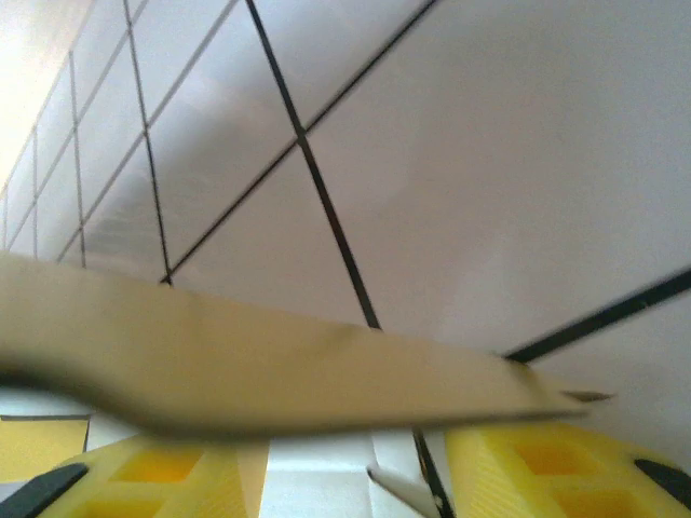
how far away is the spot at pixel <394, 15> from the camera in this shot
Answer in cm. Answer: ~13 cm
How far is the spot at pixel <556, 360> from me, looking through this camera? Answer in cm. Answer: ~9 cm
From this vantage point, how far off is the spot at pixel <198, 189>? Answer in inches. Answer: ~8 in
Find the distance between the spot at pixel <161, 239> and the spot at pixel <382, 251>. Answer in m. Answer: ~0.14 m
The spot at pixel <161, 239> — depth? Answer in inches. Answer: ~8 in
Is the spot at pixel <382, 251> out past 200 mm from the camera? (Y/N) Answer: N
